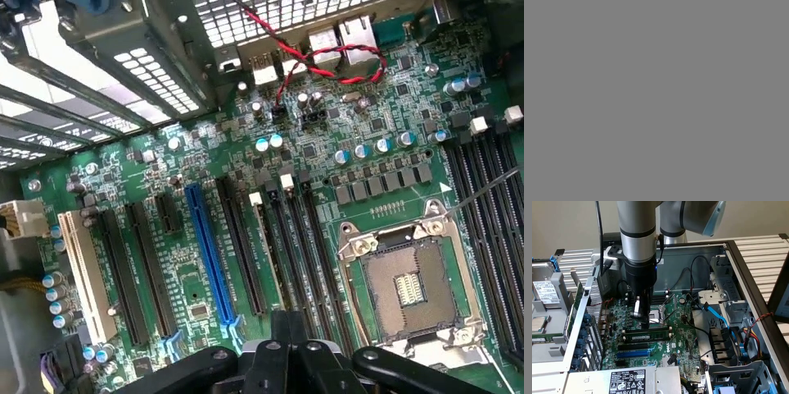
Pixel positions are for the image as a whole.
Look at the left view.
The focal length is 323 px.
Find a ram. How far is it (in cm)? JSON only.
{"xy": [269, 246], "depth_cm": 20.5}
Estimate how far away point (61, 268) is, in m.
0.213
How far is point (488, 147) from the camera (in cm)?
19.7
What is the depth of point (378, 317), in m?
0.204
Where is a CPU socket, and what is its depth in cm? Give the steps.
Location: (409, 286)
Edges: (351, 308), (471, 278)
Size in the image = sqrt((471 - 351)**2 + (308 - 278)**2) = 124 px
Real size ~ 7.8 cm
Distance from the camera = focal length * real size / size in the image = 323 * 7.8 / 124 = 20.3 cm
